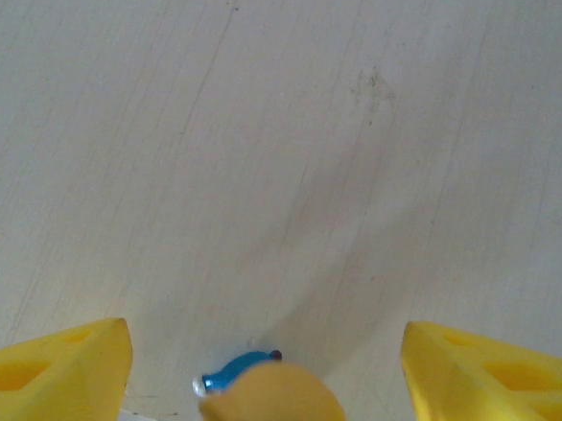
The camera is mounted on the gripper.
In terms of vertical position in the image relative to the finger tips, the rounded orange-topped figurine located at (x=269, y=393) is further down.
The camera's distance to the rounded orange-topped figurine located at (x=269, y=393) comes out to 7 cm.
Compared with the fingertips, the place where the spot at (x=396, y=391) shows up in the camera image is lower.
